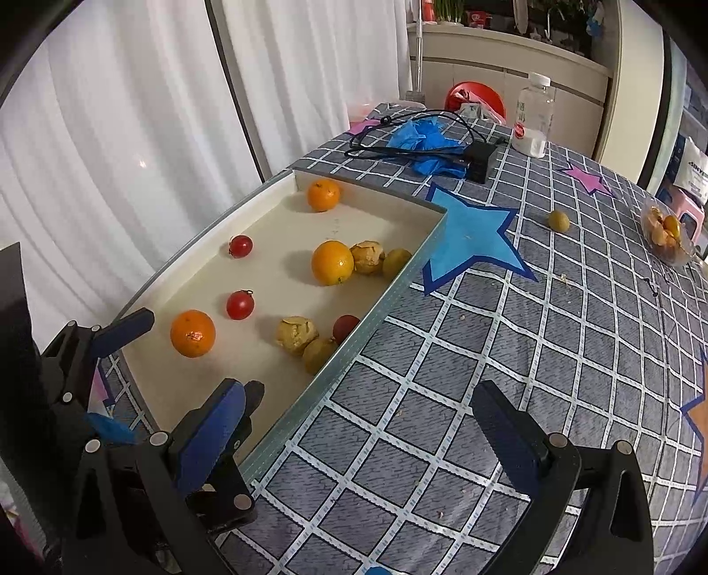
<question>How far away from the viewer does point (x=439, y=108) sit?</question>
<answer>45.2 inches</answer>
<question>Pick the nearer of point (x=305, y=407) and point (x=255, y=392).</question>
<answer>Point (x=255, y=392)</answer>
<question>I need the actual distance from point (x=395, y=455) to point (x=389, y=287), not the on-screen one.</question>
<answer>4.2 inches</answer>
